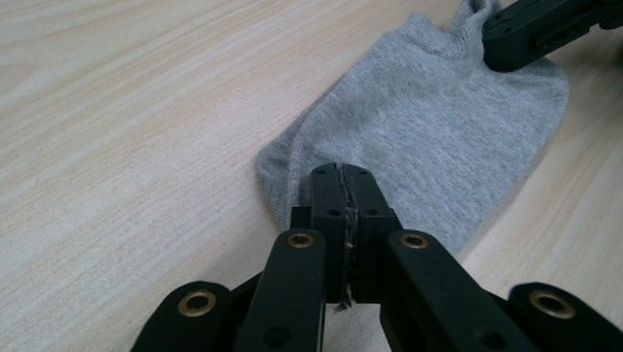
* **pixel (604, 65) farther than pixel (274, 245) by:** 120 mm.
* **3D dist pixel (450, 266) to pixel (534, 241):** 91 mm.
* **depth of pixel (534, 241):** 127 mm.
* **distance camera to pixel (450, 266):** 61 mm.
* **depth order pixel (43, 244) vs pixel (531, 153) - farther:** Pixel (531, 153).
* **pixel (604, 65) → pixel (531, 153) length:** 112 mm.
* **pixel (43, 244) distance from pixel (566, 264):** 186 mm.
